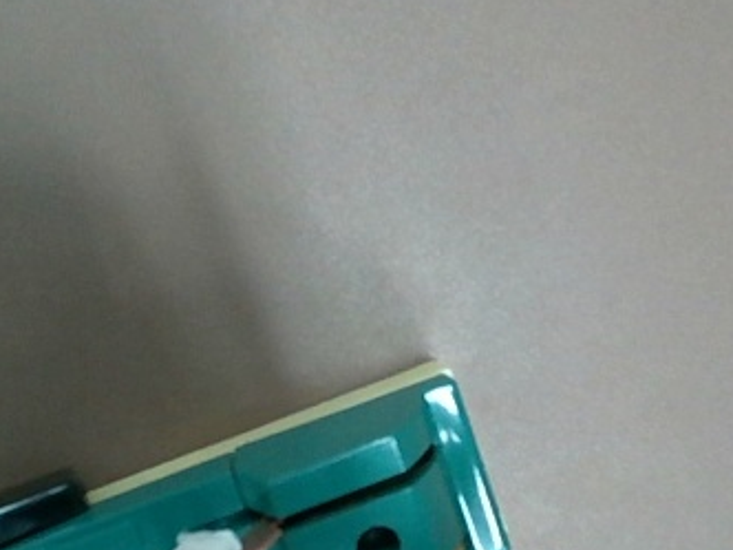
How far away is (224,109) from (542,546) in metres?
0.137

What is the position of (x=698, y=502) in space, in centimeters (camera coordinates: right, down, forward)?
(8.9, 6.1, 22.4)

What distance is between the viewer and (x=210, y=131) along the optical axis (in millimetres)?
207

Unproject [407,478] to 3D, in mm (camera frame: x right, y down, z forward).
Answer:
(8, 41, 173)

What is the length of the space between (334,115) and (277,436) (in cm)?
7.8

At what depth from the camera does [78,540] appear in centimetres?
17.7

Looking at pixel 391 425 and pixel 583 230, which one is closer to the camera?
pixel 391 425

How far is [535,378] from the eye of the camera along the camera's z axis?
8.57 inches

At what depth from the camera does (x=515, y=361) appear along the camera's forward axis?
0.712 feet

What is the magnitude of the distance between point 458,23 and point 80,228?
0.104 meters

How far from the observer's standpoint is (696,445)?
22.3 centimetres

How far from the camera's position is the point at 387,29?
0.694ft

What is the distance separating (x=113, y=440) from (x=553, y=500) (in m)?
0.111

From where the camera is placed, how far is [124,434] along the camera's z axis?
0.206 metres

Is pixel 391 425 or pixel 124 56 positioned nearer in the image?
pixel 391 425

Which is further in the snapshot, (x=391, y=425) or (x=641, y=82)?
(x=641, y=82)

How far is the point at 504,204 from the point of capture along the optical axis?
21.6 cm

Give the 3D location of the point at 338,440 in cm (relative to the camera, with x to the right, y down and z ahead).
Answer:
(-0.6, 3.4, 17.6)

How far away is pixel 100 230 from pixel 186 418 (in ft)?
0.161

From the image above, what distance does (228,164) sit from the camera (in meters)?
0.208

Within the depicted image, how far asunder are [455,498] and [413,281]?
5.5 centimetres
